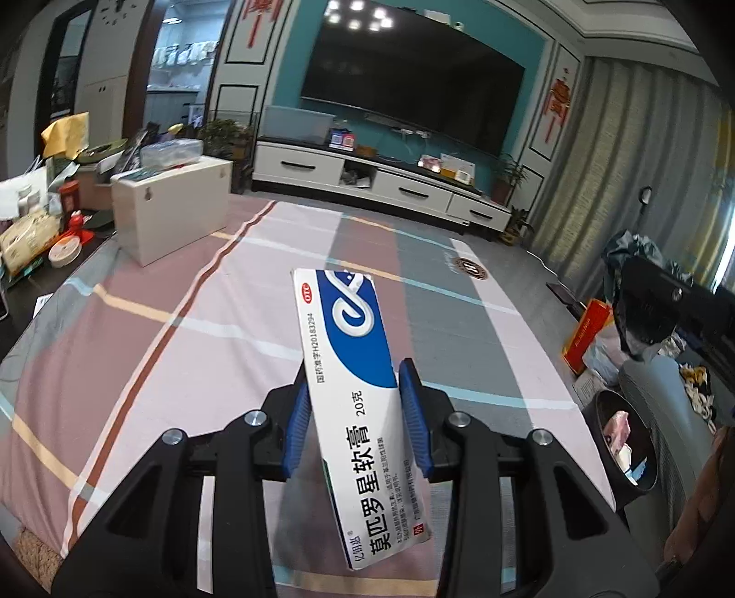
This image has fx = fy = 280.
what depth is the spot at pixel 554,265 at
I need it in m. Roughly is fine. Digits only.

2.2

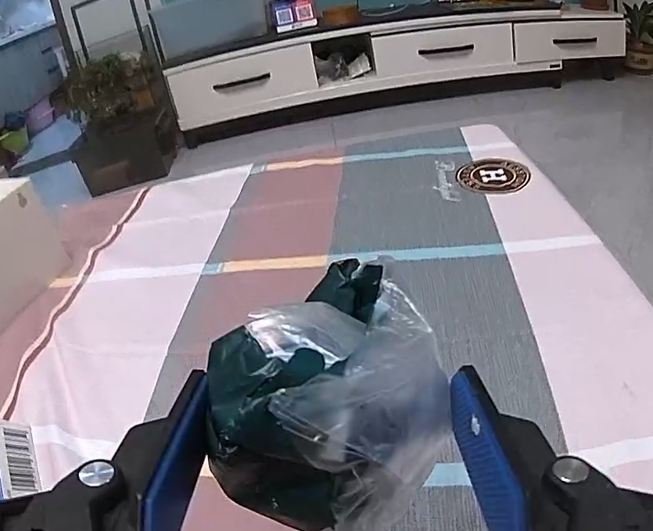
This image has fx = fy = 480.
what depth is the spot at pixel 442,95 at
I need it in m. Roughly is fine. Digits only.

1.9

